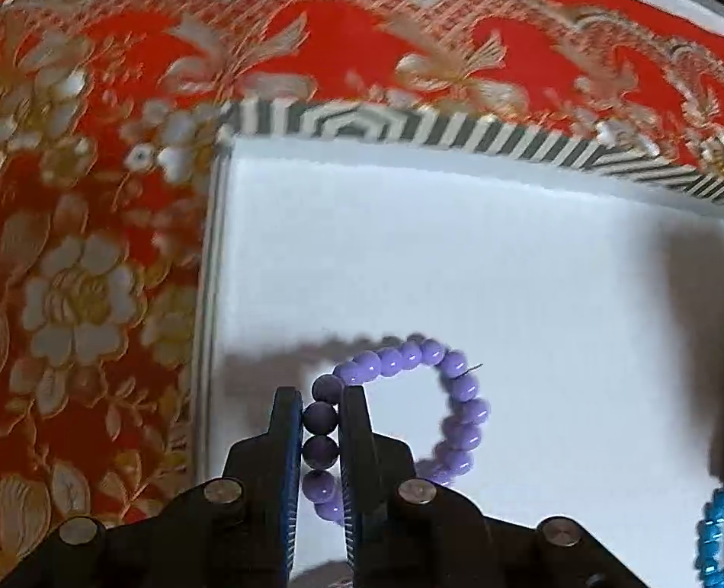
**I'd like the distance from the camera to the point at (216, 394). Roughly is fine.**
14 cm

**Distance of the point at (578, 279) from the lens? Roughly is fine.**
18 cm

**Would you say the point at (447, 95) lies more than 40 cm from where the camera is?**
No

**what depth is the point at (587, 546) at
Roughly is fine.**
7 cm

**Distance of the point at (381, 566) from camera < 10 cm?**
Yes

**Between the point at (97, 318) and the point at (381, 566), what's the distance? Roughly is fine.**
13 cm

